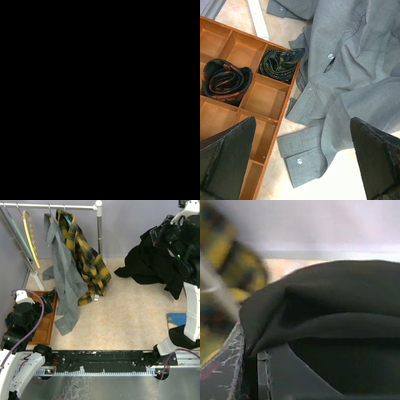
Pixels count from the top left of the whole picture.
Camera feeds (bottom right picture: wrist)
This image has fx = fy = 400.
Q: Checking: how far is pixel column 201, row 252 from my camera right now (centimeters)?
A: 72.2
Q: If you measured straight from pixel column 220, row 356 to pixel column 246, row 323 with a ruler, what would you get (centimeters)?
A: 3.0
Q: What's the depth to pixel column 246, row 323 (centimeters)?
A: 12.9
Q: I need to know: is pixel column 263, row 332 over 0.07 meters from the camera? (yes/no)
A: yes
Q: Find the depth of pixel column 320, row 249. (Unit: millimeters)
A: 838
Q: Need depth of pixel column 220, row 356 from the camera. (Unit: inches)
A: 3.9
